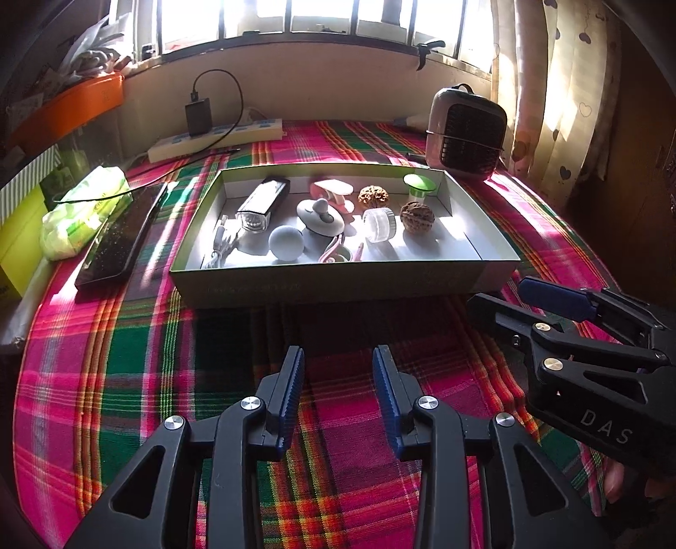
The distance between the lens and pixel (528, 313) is 9 cm.
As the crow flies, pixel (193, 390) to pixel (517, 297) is 25 cm.
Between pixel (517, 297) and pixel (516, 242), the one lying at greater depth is pixel (516, 242).
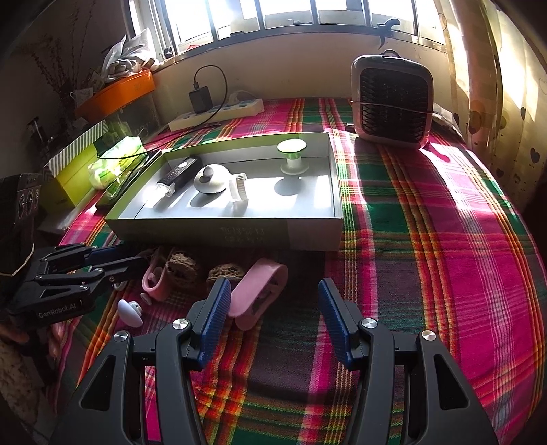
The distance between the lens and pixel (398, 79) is 19 cm.
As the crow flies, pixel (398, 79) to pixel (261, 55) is 41 cm.
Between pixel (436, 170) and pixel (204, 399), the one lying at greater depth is pixel (436, 170).
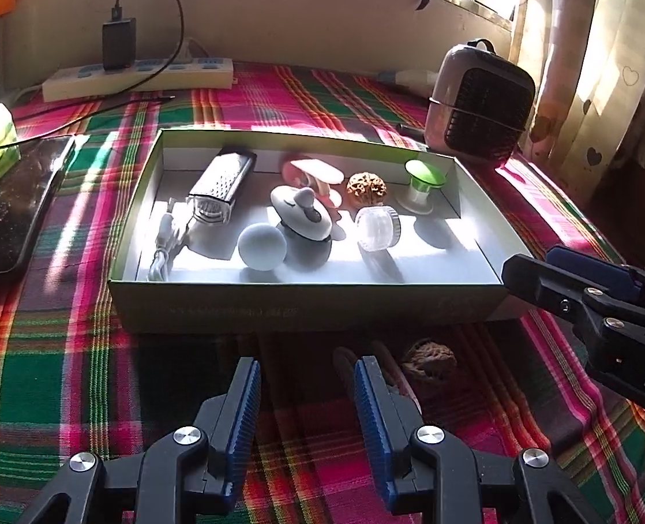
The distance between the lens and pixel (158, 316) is 14 cm.
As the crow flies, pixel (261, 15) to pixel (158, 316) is 52 cm.
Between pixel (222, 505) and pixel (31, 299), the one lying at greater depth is pixel (31, 299).
